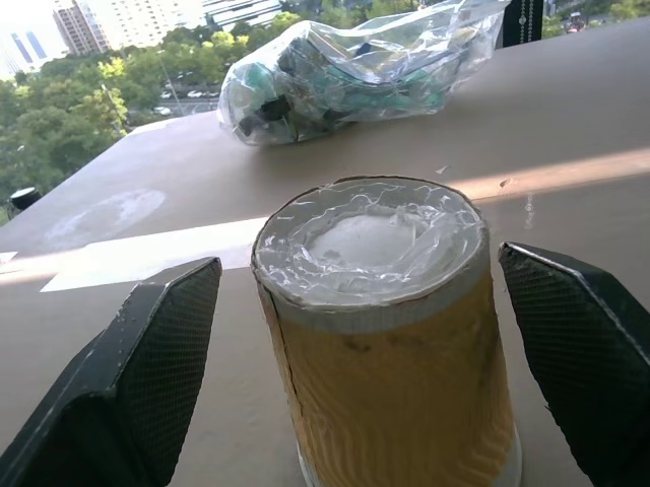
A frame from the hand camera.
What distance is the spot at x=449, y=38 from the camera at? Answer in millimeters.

357 millimeters

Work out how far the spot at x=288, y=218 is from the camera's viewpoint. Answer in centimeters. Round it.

9 centimeters

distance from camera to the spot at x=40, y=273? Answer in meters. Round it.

0.31 meters

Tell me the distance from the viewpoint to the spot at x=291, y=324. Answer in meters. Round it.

0.08 meters

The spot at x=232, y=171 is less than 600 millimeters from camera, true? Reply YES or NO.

YES

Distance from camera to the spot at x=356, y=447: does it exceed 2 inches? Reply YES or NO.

YES

